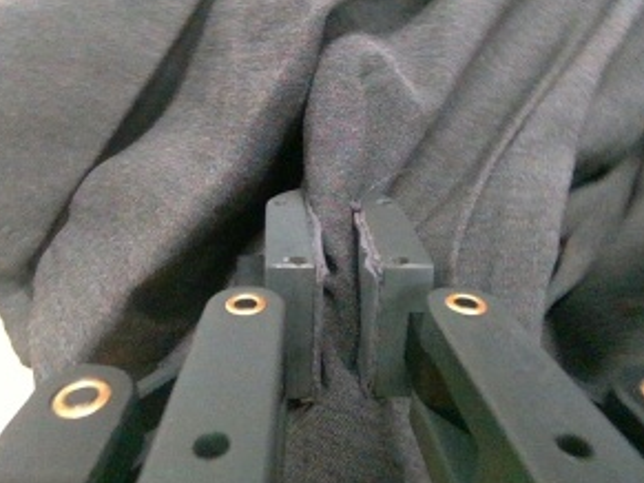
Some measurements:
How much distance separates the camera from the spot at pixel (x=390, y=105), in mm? about 127 millimeters
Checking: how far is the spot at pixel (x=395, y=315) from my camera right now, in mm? about 91 millimeters
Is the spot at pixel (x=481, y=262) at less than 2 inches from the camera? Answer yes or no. no
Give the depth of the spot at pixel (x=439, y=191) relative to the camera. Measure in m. about 0.14 meters
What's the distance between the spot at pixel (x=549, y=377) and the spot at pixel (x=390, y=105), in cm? about 8 centimeters
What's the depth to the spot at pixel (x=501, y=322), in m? about 0.08 meters
